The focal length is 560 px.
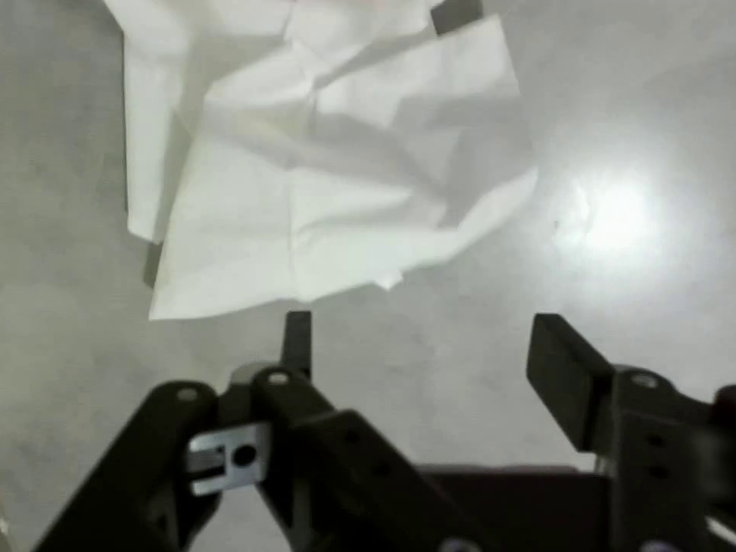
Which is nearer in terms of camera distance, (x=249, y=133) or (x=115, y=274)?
(x=249, y=133)

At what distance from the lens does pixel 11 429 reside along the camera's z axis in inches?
18.32

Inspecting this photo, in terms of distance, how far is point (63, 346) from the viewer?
0.407m

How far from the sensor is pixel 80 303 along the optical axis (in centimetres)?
38.3

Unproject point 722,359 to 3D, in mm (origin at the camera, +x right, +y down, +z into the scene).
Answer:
(205, 49, 345)

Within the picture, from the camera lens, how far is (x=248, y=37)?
0.822ft

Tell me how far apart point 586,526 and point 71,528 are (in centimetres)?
7.5

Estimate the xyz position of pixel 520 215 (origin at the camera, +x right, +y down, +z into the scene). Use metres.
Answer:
(0.082, -0.033, 0.314)

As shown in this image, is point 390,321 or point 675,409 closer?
point 675,409

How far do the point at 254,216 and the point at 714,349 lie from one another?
0.274 m

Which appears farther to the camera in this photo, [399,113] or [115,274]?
[115,274]

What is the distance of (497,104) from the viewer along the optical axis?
278 millimetres

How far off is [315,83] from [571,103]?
124 millimetres

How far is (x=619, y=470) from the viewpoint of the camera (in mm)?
92

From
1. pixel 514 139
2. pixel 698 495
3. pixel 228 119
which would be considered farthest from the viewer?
pixel 514 139

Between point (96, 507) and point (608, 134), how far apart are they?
0.917 ft

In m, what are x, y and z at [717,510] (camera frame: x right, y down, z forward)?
(0.071, 0.048, 0.121)

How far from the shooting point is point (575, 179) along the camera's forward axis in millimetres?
300

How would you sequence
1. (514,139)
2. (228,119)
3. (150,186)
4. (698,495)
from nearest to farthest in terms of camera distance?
(698,495)
(228,119)
(514,139)
(150,186)

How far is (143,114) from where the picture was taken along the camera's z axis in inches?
11.60

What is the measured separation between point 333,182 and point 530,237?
120 mm

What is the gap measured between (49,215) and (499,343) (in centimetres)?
29.8

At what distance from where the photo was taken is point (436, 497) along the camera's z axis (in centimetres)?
7.9
